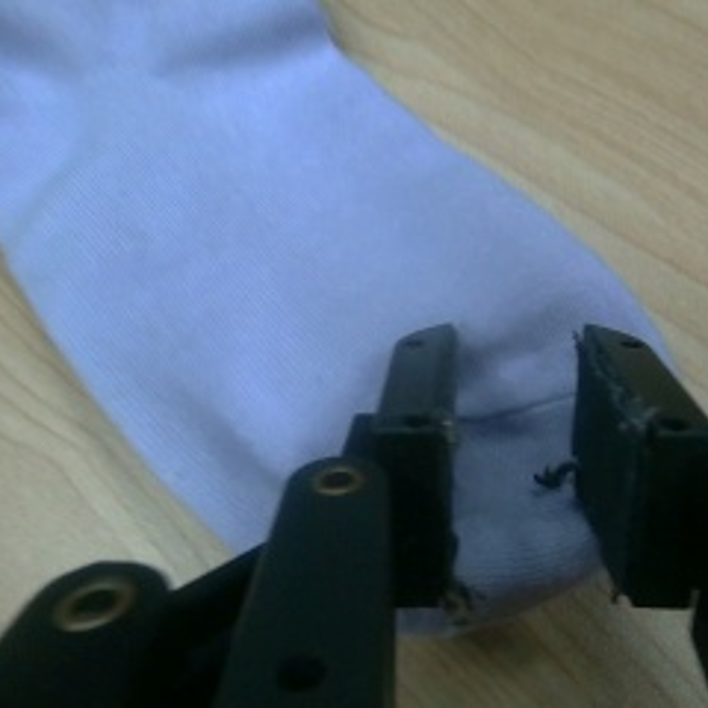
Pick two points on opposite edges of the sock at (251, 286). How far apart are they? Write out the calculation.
Physical size ≈ 8.1 cm
Endpoints: (124, 428), (409, 113)
Size in the image = √((409 − 124)² + (428 − 113)²) = 425 px
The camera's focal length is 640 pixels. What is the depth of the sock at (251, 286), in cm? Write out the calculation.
Depth = focal length × physical size ÷ size in the image = 640 × 8.1 ÷ 425 = 12.2 cm
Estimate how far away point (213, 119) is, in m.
0.126
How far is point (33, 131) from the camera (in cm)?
12.6
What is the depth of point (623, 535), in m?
0.073
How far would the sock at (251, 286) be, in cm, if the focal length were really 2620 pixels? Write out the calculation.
Depth = focal length × physical size ÷ size in the image = 2620 × 8.1 ÷ 425 = 49.9 cm
